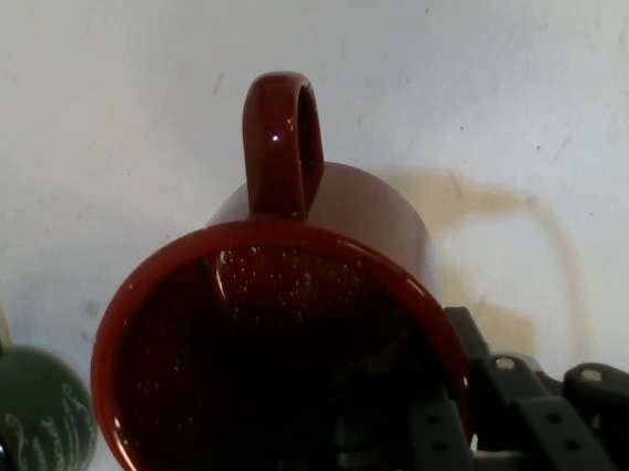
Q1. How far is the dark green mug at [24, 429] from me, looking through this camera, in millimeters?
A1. 263

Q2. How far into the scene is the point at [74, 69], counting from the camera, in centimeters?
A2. 30.9

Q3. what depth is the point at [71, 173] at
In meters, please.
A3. 0.313

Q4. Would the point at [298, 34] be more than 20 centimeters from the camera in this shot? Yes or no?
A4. Yes.

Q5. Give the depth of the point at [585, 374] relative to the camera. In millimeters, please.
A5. 137

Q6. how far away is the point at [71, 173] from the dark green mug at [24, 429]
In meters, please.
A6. 0.115

